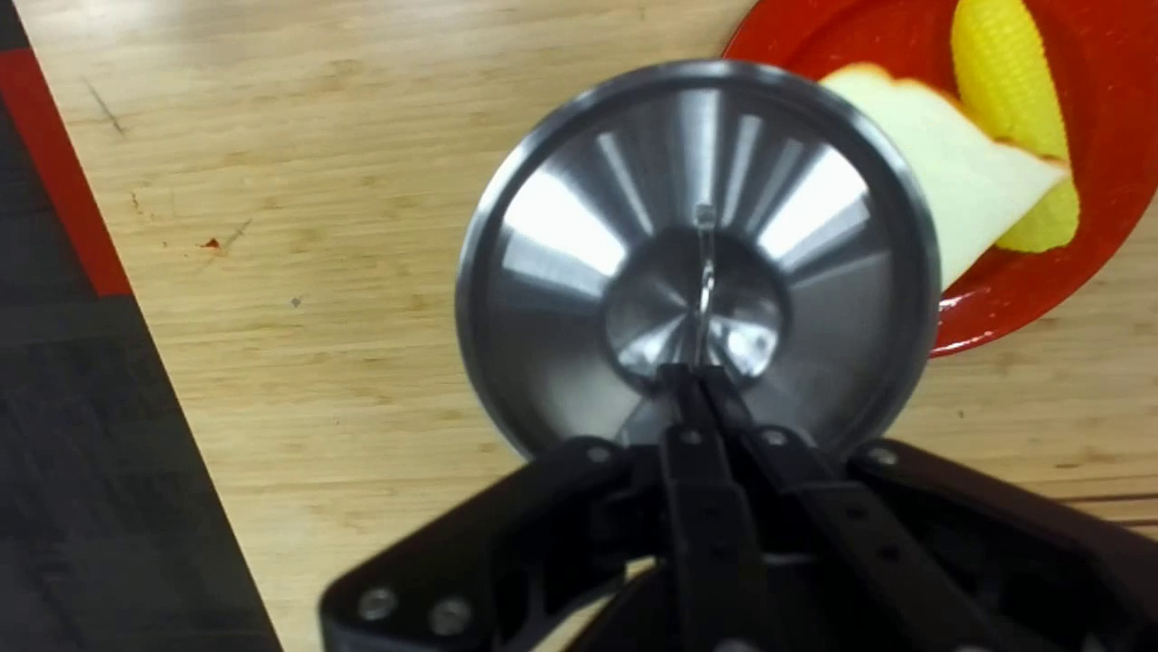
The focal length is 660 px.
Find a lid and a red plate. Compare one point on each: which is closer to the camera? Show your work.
Lid: pixel (701, 229), depth ≈ 18.0 cm
Red plate: pixel (798, 34), depth ≈ 36.7 cm
Depths: 18.0 < 36.7
Closer to the camera: lid
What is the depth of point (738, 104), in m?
0.17
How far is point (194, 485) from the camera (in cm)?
161.5
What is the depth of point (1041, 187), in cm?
34.5
